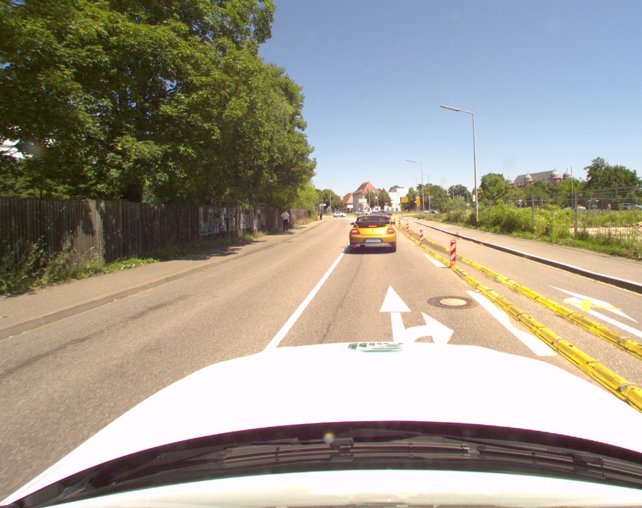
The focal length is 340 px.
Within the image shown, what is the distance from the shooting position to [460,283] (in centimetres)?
722

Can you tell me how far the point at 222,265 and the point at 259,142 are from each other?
4363 mm

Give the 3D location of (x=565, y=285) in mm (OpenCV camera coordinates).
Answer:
(5146, 672, 6696)

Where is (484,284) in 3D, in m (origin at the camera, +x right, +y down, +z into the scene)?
(3.30, 0.61, 6.61)

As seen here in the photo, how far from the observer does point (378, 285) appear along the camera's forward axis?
24.1 feet

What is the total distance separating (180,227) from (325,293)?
9901mm

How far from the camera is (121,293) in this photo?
773 centimetres

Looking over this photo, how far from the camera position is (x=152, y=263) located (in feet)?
38.7

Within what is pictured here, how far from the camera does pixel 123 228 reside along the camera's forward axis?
1188 cm

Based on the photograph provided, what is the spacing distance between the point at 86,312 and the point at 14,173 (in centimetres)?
411

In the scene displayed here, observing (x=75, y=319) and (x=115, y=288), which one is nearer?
(x=75, y=319)

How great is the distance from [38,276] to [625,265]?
46.2 feet

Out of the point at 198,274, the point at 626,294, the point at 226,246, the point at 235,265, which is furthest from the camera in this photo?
the point at 226,246

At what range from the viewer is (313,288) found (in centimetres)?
744

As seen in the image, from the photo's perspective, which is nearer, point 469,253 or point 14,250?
point 14,250

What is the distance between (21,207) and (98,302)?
3.61 meters

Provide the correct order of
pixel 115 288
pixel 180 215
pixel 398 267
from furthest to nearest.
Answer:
1. pixel 180 215
2. pixel 398 267
3. pixel 115 288

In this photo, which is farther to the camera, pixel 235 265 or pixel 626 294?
pixel 235 265

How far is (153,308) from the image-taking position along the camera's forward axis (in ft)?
22.3

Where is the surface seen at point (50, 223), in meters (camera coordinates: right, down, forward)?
(-6.50, -0.79, 9.44)

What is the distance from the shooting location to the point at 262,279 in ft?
29.3

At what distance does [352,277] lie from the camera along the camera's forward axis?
8.40 metres

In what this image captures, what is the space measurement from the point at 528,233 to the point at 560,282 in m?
9.46
